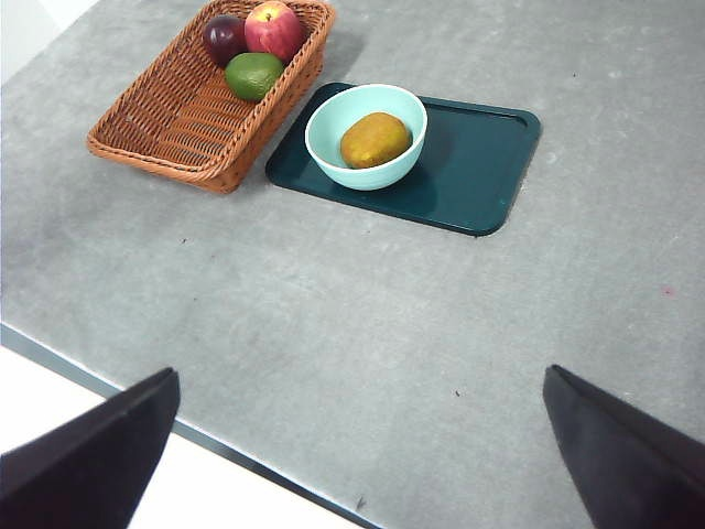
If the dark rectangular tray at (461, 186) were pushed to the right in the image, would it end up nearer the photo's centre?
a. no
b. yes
a.
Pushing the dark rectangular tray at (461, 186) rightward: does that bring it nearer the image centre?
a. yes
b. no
b.
